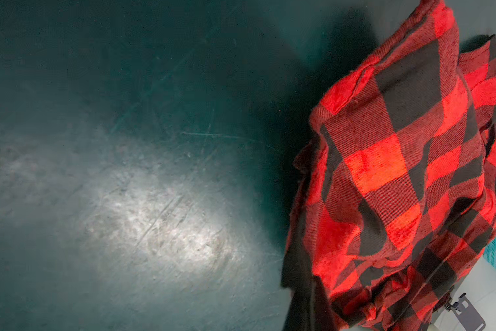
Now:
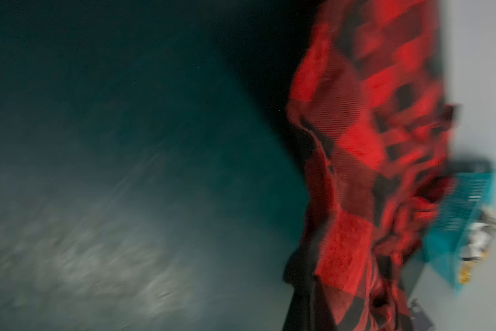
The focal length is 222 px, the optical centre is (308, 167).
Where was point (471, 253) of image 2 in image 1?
out of view
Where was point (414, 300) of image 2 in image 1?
[462, 294]
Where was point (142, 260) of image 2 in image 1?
[181, 297]
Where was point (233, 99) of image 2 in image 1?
[274, 110]
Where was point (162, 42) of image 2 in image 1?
[179, 48]
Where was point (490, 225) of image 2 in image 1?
out of view
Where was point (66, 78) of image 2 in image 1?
[64, 117]
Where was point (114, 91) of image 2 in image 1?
[126, 124]
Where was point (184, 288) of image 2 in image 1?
[227, 315]
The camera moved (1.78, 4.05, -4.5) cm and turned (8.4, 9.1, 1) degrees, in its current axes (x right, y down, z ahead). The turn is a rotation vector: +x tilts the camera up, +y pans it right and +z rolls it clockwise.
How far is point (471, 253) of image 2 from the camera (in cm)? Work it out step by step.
In image 1: out of view, so can't triangulate
Estimated depth: about 61.6 cm
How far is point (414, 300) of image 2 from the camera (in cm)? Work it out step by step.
In image 1: (462, 294)
Lens distortion: small, but non-square pixels can throw off triangulation
Estimated depth: about 73.5 cm
